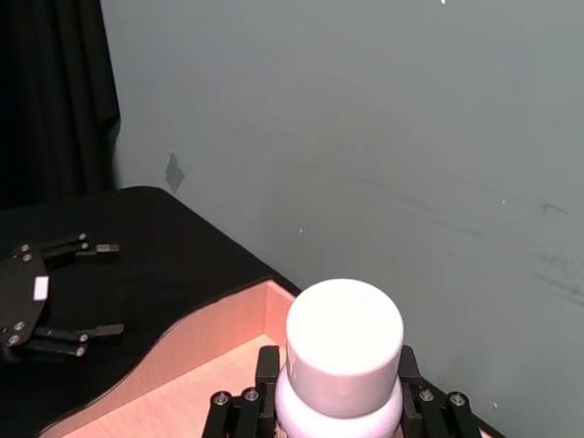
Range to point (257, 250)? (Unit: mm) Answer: 665 mm
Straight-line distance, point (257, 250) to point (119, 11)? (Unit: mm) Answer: 519 mm
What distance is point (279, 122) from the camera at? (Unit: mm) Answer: 553 mm
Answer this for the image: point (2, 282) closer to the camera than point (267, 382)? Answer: No
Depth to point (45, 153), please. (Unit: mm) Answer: 908 mm
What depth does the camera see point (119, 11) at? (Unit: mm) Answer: 816 mm
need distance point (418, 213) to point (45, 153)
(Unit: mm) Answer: 790 mm
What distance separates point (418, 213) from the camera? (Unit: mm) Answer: 428 mm
